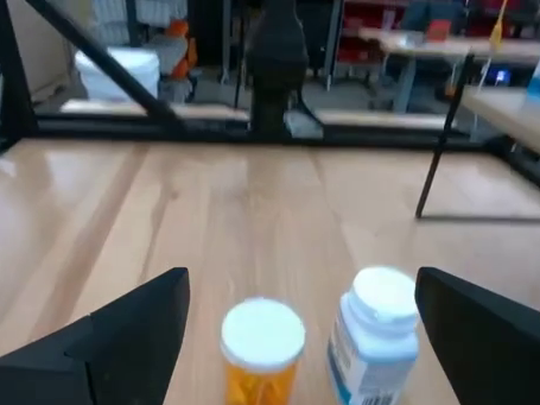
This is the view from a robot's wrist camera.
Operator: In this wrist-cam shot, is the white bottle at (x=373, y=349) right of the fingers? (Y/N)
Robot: Y
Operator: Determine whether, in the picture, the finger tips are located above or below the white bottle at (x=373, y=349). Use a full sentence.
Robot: The finger tips appear above the white bottle at (x=373, y=349) in the picture.
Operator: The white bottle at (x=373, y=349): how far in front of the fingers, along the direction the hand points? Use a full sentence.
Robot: The forward offset of the white bottle at (x=373, y=349) from the gripper's fingertips along the gripper's axis is 0.071 m.
